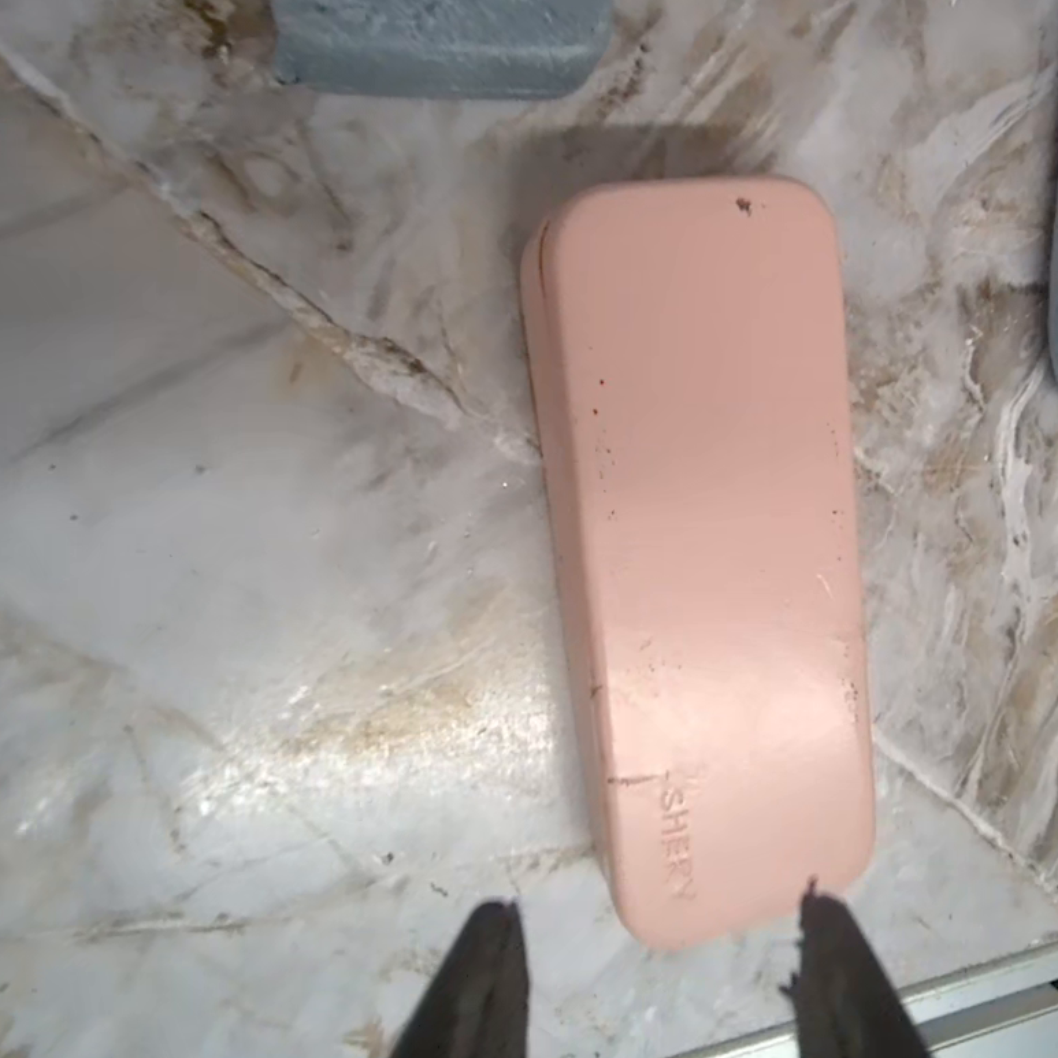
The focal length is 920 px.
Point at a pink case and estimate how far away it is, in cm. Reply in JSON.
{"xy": [697, 553], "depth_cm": 19.9}
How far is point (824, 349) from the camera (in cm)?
20.5
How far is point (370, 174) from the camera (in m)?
0.198
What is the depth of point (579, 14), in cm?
17.8
